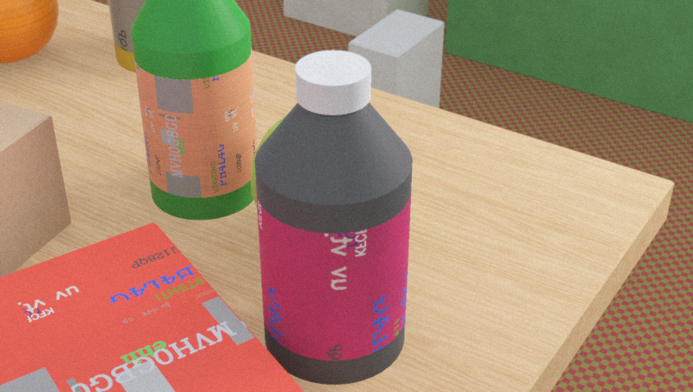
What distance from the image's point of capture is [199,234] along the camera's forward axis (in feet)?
1.816

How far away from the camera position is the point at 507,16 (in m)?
2.499

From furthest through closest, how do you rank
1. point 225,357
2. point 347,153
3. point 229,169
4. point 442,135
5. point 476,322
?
point 442,135 > point 229,169 > point 476,322 > point 225,357 > point 347,153

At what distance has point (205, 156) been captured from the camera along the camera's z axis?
0.542 metres

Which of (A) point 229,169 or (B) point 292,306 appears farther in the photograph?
(A) point 229,169

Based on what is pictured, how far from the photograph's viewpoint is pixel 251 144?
56.0 cm

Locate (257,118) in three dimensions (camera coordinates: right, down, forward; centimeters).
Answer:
(-5.7, -4.9, 65.5)

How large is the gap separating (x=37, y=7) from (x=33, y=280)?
26.6 cm

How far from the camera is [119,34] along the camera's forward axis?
27.39 inches

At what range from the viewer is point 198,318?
1.515 ft

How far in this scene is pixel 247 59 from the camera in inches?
20.97

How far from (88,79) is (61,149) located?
3.48 inches

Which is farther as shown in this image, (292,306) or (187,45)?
(187,45)

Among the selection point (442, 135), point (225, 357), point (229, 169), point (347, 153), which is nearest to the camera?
point (347, 153)

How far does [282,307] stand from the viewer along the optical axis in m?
0.447

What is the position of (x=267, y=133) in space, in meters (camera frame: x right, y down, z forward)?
(-0.040, -0.032, 0.523)

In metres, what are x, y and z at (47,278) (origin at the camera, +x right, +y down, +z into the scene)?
(-0.140, 0.039, 0.485)

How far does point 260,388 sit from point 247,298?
9.0 cm

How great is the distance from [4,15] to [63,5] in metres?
0.128

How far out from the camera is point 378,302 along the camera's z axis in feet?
1.451

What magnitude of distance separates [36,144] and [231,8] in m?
0.120

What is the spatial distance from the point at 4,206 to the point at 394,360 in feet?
0.674

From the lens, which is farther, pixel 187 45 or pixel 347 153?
pixel 187 45
